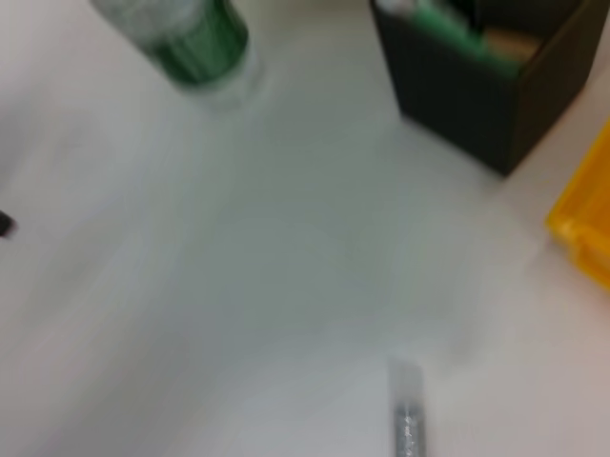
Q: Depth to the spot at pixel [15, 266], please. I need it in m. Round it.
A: I'd say 0.39m.
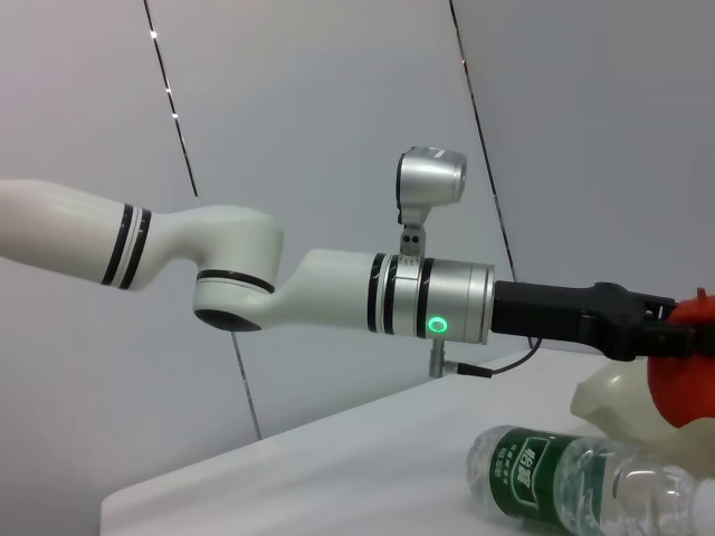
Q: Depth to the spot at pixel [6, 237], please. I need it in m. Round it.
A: I'd say 0.47m.
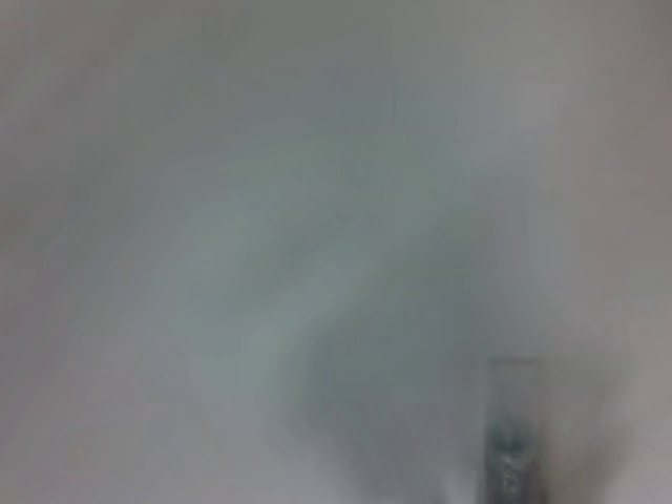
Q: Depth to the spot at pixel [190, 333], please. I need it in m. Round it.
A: I'd say 0.20m.
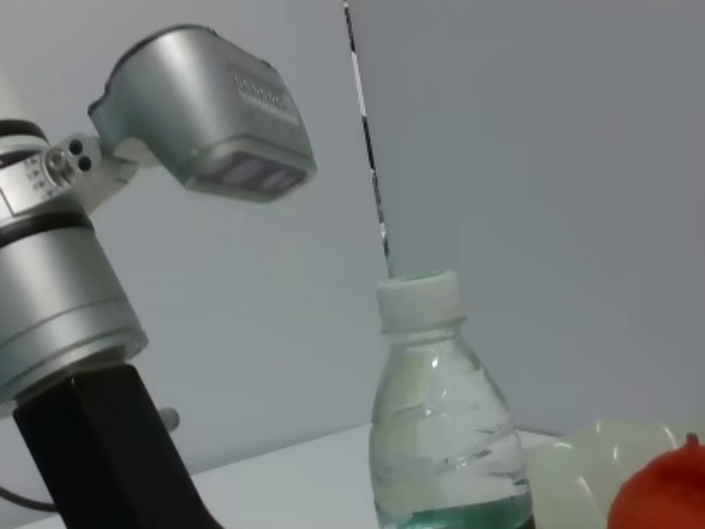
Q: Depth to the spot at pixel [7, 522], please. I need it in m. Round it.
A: I'd say 0.83m.
